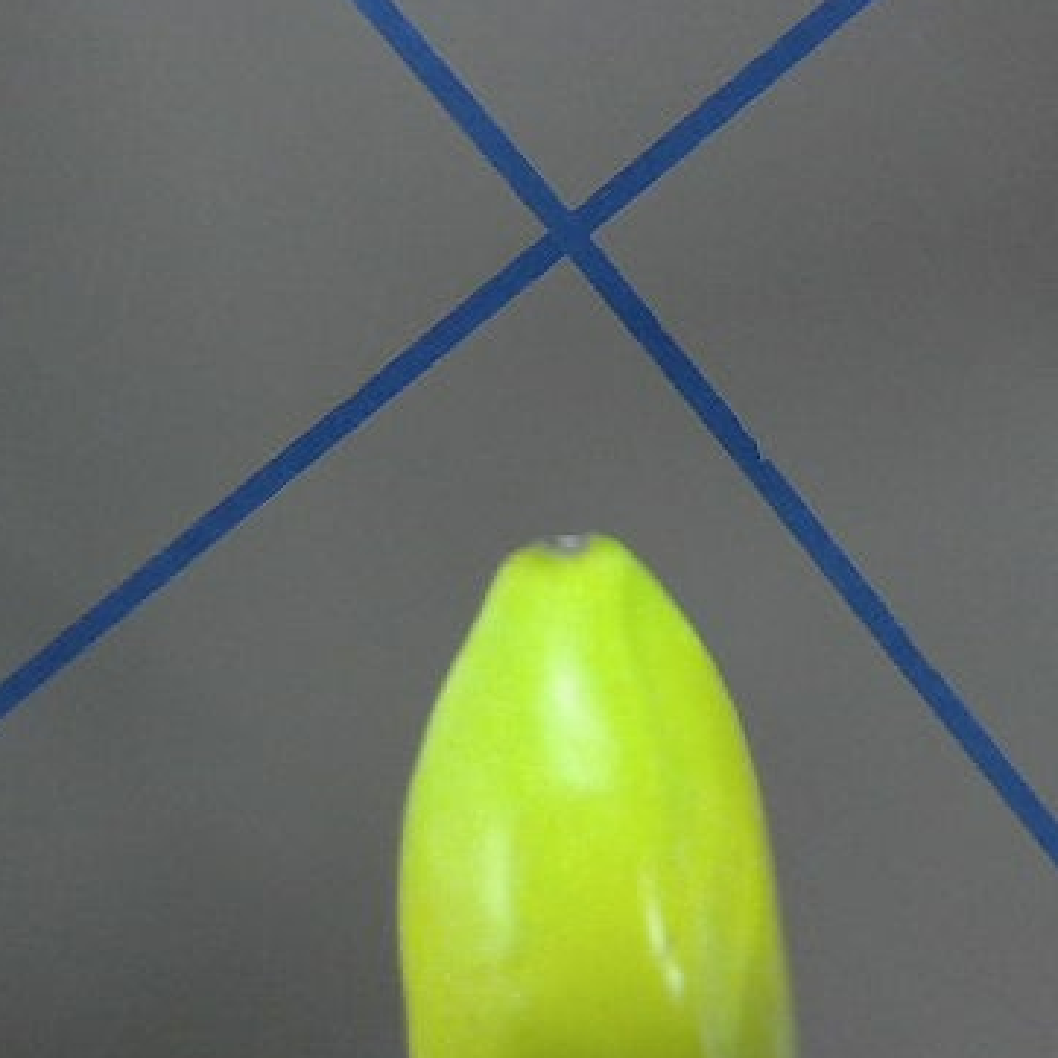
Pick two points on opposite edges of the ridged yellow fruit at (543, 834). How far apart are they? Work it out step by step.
True size ≈ 3.9 cm
Edges: (405, 845), (760, 819)
Apparent size = √((760 - 405)² + (845 - 819)²) = 356 px
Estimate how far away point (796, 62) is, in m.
0.45
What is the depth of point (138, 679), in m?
0.50
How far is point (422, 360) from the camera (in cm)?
47.3
